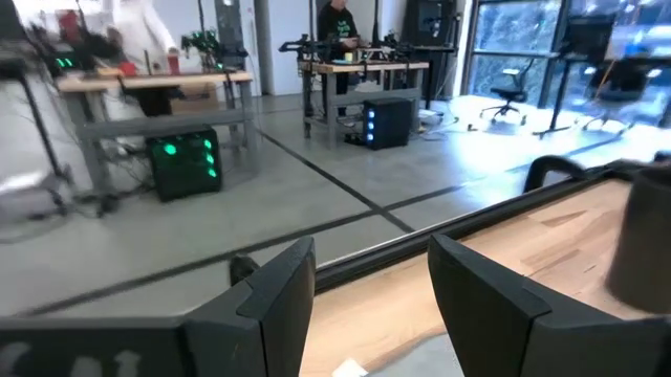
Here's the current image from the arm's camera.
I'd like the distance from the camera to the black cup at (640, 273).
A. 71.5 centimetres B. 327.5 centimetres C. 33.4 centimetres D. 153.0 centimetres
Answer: C.
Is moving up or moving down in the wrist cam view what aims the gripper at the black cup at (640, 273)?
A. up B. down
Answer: B.
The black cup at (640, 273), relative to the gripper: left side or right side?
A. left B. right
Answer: B.
